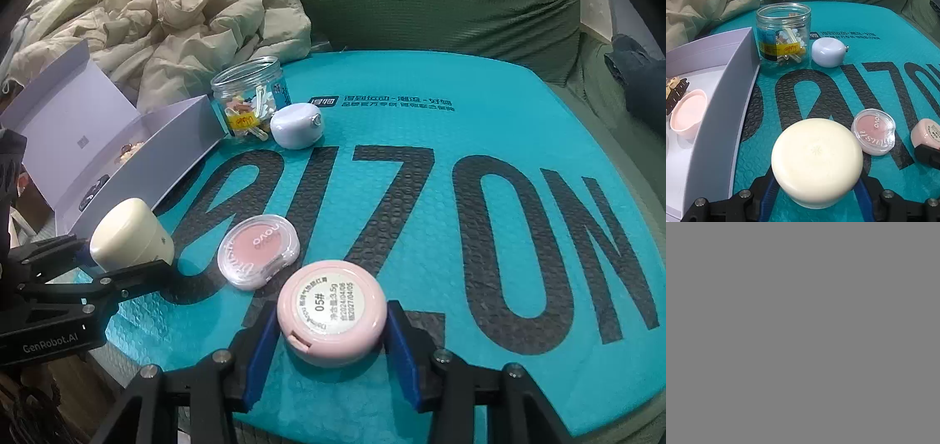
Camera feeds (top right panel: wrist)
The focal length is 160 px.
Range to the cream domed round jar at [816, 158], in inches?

3.0 inches

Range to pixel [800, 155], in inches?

3.1 inches

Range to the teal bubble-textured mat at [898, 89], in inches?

8.0 inches

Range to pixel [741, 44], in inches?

6.0 inches

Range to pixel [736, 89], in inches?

5.8 inches

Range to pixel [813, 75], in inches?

8.5 inches

